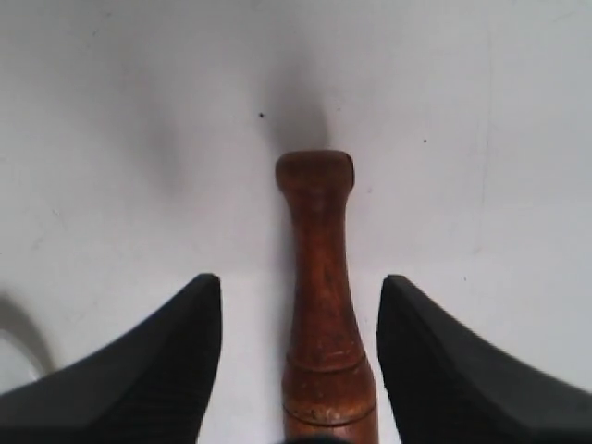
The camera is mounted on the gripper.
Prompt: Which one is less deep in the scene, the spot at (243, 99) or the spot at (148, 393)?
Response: the spot at (148, 393)

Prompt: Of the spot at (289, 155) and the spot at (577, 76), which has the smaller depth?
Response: the spot at (289, 155)

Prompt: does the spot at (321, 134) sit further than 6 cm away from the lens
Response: yes

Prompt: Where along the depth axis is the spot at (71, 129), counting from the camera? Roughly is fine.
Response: 14 cm

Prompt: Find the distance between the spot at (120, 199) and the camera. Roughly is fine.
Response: 15 cm

